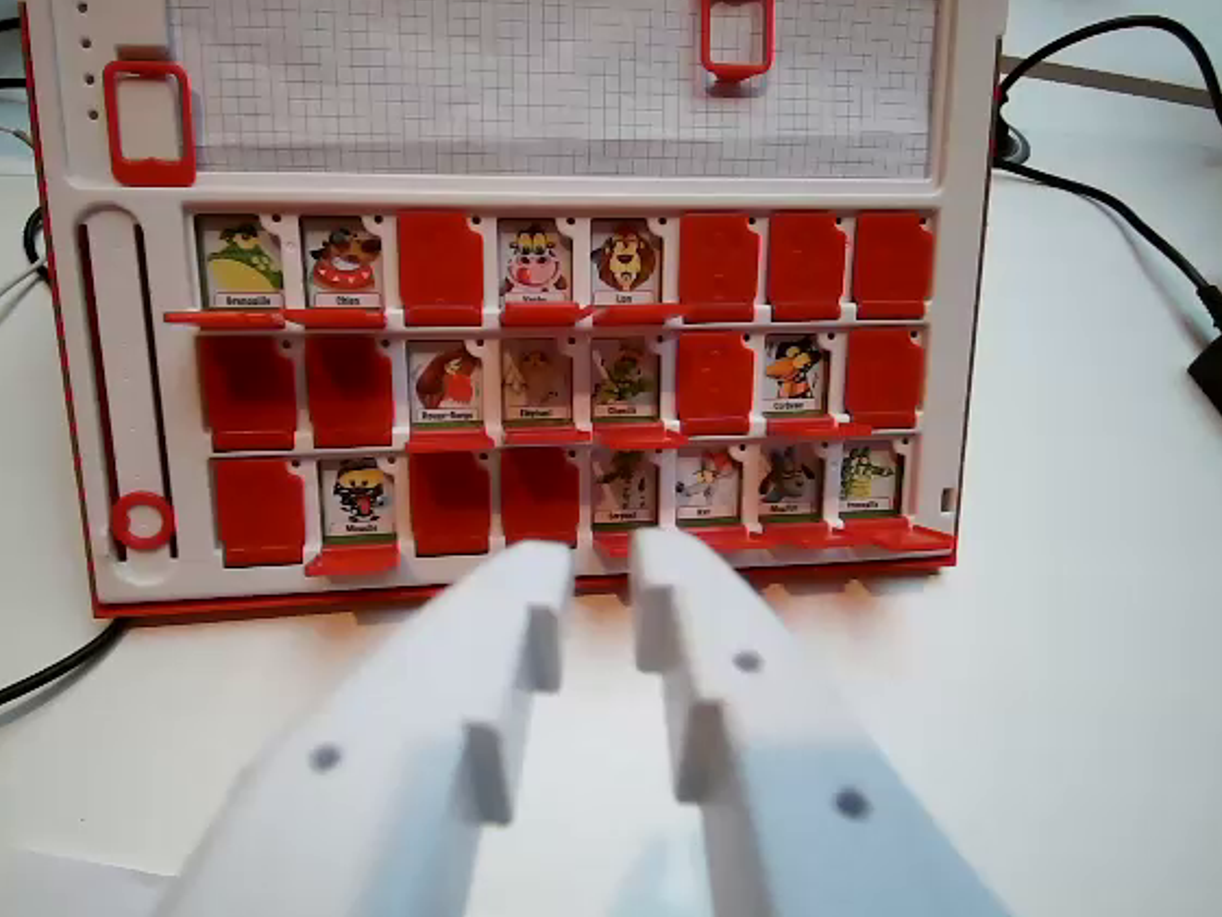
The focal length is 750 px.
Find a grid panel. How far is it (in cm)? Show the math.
Location: (541, 81)
Endpoints: (189, 73), (929, 83)
Size in pixels = sqrt((929 - 189)^2 + (83 - 73)^2) = 740 px
Actual size ≈ 23.6 cm
Distance from the camera = focal length * actual size / size in pixels = 750 * 23.6 / 740 = 23.9 cm
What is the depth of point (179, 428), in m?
0.244
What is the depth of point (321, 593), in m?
0.260
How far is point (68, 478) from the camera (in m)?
0.289
